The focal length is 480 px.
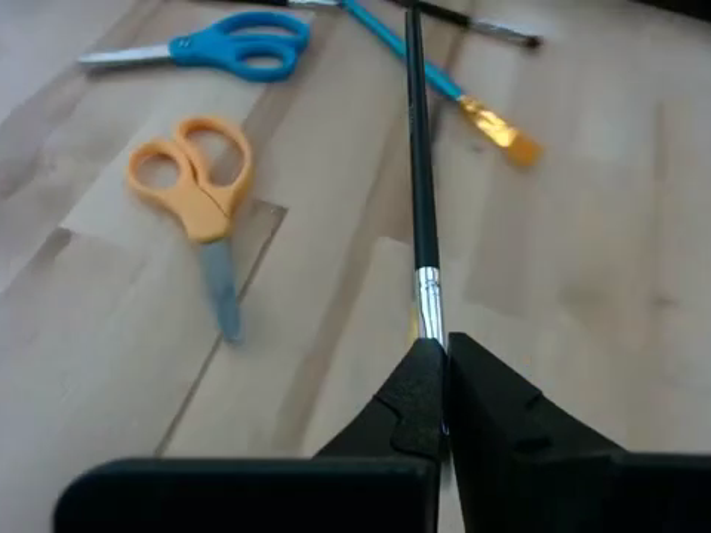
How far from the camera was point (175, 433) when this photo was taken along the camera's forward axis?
0.566 ft

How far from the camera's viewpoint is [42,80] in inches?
10.25

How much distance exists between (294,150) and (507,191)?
0.363ft

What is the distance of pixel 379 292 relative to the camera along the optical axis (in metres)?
0.206

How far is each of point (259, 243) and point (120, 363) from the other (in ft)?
0.236

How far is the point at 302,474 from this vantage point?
1.37 inches

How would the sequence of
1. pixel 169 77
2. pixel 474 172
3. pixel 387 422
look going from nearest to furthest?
1. pixel 387 422
2. pixel 474 172
3. pixel 169 77

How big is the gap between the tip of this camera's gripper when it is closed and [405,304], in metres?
0.096

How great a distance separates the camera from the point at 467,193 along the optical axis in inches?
9.41

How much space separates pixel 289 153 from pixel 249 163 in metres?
0.023

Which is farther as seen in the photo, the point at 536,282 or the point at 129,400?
the point at 536,282

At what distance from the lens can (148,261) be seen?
8.19 inches

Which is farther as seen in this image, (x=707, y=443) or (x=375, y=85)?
(x=375, y=85)

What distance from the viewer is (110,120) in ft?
0.817

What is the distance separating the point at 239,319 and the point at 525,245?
0.441ft

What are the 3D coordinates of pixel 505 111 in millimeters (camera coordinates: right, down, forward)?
(88, -90, 273)

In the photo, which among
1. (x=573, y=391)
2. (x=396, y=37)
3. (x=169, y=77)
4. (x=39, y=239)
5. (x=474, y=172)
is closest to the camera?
(x=573, y=391)

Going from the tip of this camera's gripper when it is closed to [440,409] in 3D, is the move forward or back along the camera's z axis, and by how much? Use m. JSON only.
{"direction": "back", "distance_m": 0.037}

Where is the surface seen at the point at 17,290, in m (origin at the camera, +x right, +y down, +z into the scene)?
(-0.132, 0.010, 0.198)

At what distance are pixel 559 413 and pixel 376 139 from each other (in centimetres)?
20.9

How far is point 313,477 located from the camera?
0.035m

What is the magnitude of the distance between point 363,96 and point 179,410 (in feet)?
0.616

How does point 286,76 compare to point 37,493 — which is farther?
point 286,76

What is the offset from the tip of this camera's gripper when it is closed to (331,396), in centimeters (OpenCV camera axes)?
(-2.8, 2.9, 7.4)

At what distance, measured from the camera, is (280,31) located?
0.292 metres

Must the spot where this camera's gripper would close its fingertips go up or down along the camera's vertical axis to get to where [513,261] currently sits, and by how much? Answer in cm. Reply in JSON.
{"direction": "up", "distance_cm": 2.3}

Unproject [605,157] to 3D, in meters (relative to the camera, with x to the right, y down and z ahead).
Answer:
(0.141, -0.061, 0.259)
